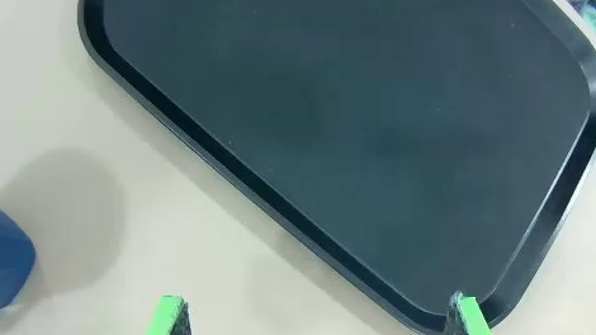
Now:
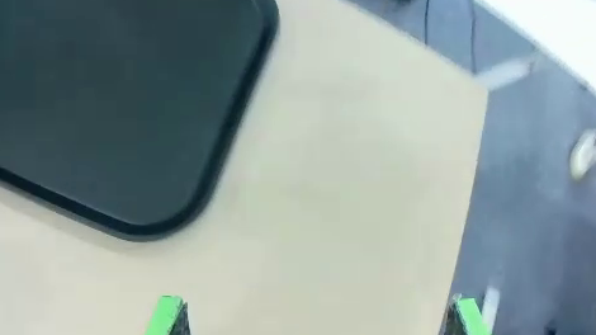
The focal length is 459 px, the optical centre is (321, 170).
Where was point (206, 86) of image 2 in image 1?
[532, 159]
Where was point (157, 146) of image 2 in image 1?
[471, 215]
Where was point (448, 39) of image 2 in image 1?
out of view
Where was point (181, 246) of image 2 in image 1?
out of view
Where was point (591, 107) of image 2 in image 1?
out of view
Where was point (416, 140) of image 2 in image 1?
out of view
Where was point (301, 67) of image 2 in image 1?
out of view
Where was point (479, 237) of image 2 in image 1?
out of view
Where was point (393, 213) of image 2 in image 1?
out of view
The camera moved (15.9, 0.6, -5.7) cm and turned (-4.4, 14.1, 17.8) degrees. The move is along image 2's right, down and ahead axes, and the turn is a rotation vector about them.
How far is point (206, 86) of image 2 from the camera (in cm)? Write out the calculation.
Same point in image 1: (532, 159)
Lens distortion: too large to triangulate
Estimated depth ≈ 38.4 cm
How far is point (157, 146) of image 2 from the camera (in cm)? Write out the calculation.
Same point in image 1: (471, 215)
Lens distortion: too large to triangulate
Estimated depth ≈ 35.9 cm
